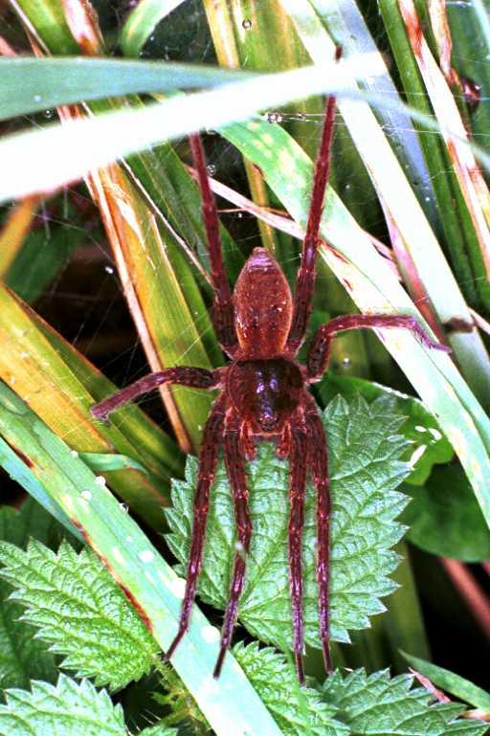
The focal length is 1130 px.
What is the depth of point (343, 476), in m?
0.11
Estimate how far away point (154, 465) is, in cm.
12.3
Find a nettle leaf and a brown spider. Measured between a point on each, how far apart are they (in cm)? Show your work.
Nettle leaf: pixel (269, 514), depth ≈ 11.4 cm
Brown spider: pixel (264, 399), depth ≈ 11.8 cm
Gap in the image plane ≈ 1.1 cm
Depth gap = 11.8 - 11.4 = 0.4 cm
Total distance = √(gap in the image plane² + depth gap²) = √(1.1² + 0.4²) = 1.2 cm
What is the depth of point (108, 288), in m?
0.13
